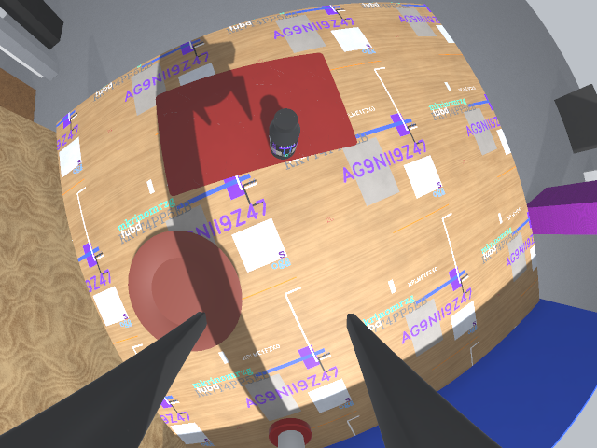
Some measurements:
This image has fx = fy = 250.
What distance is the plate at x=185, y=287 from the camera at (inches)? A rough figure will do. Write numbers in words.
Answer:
Fifteen inches
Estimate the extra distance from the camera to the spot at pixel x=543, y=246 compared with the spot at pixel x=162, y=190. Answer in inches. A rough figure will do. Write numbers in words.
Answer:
Thirty-three inches
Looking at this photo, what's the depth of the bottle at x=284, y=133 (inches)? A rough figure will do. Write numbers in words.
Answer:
Twelve inches
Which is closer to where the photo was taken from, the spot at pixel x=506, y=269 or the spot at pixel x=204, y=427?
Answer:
The spot at pixel x=204, y=427
